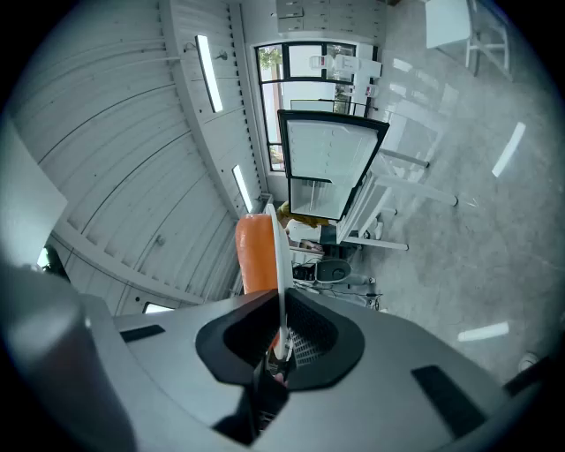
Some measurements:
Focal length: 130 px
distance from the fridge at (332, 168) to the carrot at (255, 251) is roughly 2.2 feet
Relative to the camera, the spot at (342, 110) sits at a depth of 7.9 feet.
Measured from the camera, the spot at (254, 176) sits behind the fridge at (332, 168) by 10.6 feet.
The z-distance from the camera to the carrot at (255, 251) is 0.4 feet.
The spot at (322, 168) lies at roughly 2.2 feet from the camera.
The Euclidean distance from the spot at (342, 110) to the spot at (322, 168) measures 10.4 feet.
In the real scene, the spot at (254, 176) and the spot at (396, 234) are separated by 12.4 feet, point to point.
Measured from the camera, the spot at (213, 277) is 8.1 feet away.
